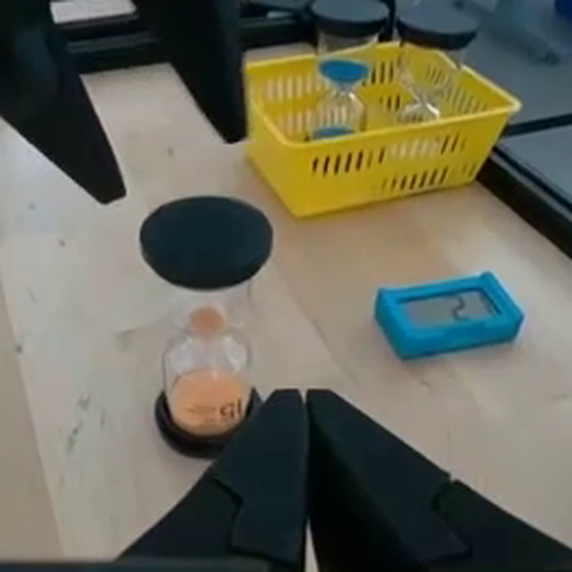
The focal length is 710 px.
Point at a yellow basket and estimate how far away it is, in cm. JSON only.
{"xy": [396, 160], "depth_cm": 41.1}
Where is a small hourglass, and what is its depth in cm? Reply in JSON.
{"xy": [208, 234], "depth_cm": 25.0}
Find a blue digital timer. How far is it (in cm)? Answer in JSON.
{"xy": [450, 315], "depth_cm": 34.5}
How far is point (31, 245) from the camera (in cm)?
40.7
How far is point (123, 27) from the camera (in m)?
0.630
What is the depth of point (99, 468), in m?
0.291
